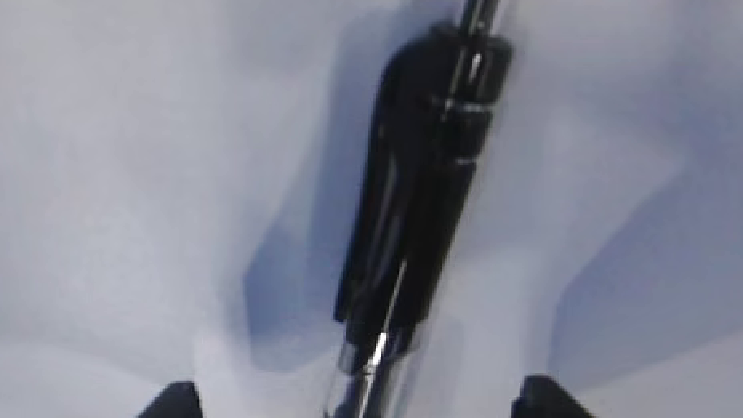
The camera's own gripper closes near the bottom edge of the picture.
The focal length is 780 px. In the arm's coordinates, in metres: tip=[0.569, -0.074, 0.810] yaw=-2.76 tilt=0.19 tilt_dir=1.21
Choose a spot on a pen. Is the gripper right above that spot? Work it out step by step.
Pen: at (397, 300)
Going straight down, the gripper lands at: (353, 382)
Error right in the image: about 0.006 m
Error up in the image: about 0.016 m
Image right, in the arm's axes = (cos(yaw), sin(yaw)) = (cos(-2.76), sin(-2.76)) = (-0.928, -0.372)
Image up, in the arm's axes = (-sin(yaw), cos(yaw)) = (0.372, -0.928)
Move = error right * image right + error up * image up = 0.006 * (-0.928, -0.372) + 0.016 * (0.372, -0.928) = (0.000, -0.017) m
Target = tip + move = (0.569, -0.074) + (0.000, -0.017) = (0.569, -0.091) m
Length of the move = sqrt(0.000^2 + (-0.017)^2) = 0.017 m
Lined up (within 0.02 m)? 0.017 < 0.02, so yes
